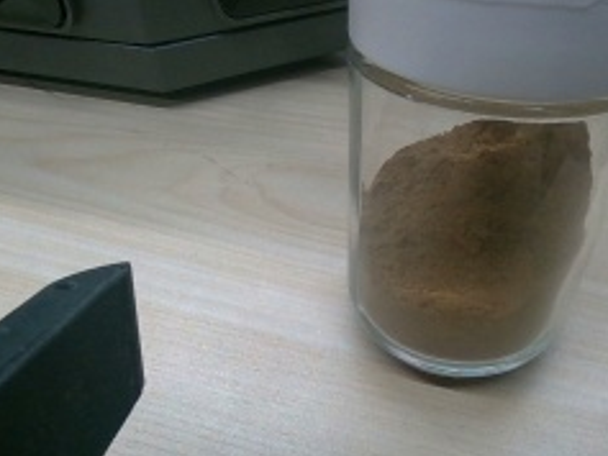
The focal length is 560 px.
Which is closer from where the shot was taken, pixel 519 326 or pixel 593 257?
pixel 519 326

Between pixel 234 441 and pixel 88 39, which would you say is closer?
pixel 234 441

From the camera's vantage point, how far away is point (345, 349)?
146 millimetres

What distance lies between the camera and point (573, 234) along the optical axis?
0.359 feet

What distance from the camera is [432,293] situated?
11.9 cm

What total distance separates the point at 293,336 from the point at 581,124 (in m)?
0.090

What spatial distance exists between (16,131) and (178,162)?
0.076 m

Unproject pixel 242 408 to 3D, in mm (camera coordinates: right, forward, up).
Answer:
(-14, 134, -43)

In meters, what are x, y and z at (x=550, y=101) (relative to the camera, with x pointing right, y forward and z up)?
(0.041, 0.090, 0.021)

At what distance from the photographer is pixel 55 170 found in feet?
0.717

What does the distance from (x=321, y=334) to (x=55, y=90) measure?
0.639 feet

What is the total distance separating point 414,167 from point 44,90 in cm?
22.5

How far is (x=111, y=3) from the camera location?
0.723 ft

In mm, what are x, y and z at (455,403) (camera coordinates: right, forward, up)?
(37, 131, -43)

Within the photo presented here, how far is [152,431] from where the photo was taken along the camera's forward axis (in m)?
0.130

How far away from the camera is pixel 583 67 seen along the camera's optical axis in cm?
8.6

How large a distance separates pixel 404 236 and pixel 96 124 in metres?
0.176

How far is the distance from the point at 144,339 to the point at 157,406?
2.1 centimetres

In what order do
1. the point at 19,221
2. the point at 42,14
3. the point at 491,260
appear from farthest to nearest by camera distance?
the point at 42,14 > the point at 19,221 > the point at 491,260

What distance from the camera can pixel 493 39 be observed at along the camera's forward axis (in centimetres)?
8.6

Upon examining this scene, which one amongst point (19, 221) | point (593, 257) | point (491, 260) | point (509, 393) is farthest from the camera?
point (19, 221)

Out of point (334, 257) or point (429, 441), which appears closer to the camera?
point (429, 441)

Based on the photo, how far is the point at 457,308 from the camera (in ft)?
0.388
